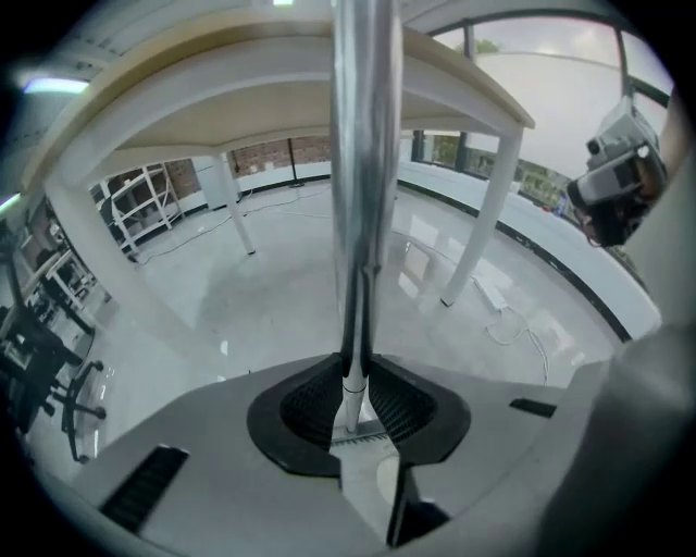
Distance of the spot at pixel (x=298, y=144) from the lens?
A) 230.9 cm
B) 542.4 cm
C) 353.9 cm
A
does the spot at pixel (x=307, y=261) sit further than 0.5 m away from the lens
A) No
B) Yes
B
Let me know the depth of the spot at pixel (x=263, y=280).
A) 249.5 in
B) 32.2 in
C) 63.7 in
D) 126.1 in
B
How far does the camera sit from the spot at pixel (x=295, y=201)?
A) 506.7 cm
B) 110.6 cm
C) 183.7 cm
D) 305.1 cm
C
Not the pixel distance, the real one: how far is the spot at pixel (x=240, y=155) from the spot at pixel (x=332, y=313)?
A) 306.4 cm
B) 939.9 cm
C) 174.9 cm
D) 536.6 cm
A
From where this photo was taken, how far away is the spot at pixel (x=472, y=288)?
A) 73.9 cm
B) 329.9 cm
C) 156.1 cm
A
